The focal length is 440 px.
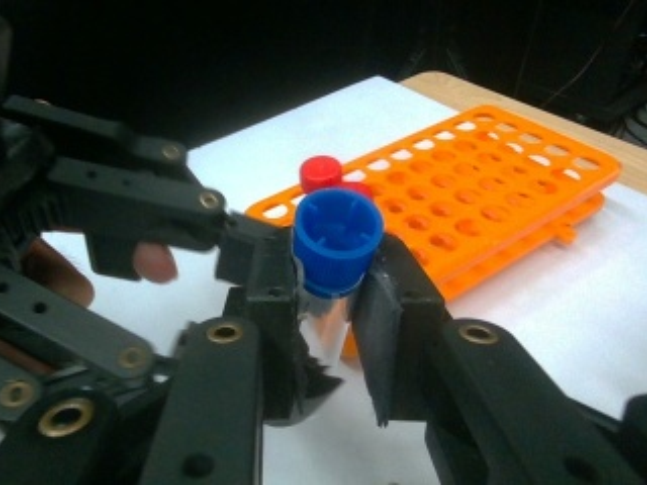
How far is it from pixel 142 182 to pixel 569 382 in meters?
0.249

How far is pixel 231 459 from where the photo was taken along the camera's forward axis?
0.139 ft

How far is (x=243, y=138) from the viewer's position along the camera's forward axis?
47.3cm

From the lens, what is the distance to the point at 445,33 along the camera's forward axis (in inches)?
57.00

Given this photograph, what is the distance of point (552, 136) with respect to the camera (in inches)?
13.74

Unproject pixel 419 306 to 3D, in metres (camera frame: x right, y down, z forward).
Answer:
(0.014, 0.010, 0.069)

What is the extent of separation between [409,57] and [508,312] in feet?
4.681

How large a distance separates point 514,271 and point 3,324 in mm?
303

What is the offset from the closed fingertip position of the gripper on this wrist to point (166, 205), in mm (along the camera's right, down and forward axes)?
(-44, -17, 12)

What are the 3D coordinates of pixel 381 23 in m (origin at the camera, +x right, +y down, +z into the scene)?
(0.176, -0.684, 1.385)

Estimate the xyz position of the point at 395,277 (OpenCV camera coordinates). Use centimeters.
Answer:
(1.2, 0.6, 7.5)

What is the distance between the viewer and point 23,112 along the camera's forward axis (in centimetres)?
12.8

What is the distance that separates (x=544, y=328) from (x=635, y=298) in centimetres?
6.6

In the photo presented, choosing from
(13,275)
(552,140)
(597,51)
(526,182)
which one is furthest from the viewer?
(597,51)

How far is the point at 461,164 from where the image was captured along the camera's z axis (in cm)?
33.1

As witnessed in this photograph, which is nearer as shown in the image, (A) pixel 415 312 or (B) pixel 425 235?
(A) pixel 415 312

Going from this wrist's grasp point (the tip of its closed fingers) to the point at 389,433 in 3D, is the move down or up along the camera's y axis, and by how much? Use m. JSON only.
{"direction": "down", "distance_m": 0.095}

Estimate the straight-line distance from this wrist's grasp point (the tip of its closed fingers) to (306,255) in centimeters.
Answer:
4.3

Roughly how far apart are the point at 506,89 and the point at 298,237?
1.622m

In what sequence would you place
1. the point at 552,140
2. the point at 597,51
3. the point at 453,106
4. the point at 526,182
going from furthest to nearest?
the point at 597,51 → the point at 453,106 → the point at 552,140 → the point at 526,182

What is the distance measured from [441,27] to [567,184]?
1.322 meters

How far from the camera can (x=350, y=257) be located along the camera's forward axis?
69 millimetres

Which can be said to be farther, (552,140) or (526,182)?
(552,140)

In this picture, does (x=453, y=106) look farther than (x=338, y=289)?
Yes

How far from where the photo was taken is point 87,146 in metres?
0.136

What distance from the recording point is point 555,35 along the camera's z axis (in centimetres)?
133.9

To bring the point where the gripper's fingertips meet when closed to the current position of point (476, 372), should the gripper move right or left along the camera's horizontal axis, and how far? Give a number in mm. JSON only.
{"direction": "right", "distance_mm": 21}
